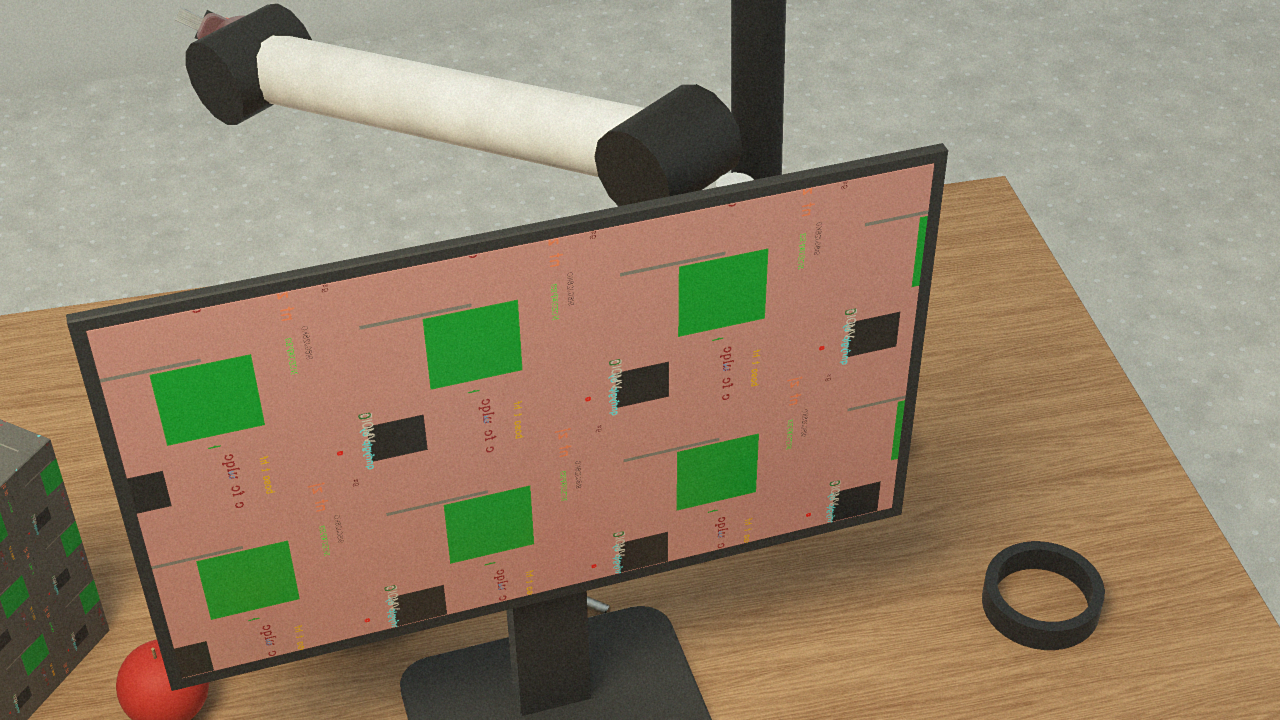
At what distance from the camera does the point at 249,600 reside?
3.996 ft

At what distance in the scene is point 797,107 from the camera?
3466 millimetres

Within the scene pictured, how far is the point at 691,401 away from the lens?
1.223 meters

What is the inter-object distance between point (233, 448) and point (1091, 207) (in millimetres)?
2368

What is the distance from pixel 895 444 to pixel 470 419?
12.73 inches

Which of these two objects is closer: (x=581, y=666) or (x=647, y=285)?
(x=647, y=285)

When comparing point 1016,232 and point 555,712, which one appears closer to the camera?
point 555,712

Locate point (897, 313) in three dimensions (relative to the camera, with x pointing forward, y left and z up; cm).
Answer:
(122.8, -17.1, 3.1)

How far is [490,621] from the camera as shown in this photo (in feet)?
4.875

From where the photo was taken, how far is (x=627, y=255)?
1.123 metres

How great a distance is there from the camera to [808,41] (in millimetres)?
3634

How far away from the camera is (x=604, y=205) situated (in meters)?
3.245

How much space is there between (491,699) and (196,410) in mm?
419

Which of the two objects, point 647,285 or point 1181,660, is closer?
point 647,285

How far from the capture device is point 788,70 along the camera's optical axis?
140.10 inches

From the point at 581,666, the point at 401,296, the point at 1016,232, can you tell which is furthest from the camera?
the point at 1016,232

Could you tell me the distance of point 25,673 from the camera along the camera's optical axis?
139.5 centimetres

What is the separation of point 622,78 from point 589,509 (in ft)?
7.774

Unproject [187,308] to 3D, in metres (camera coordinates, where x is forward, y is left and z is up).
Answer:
(1.049, 0.257, 0.029)

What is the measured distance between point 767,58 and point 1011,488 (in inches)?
16.68

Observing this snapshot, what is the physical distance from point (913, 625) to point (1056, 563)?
135 mm

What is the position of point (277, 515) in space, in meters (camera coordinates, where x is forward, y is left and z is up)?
(1.175, 0.231, -0.099)

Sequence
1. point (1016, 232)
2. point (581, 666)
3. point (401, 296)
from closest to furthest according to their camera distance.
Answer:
point (401, 296) → point (581, 666) → point (1016, 232)
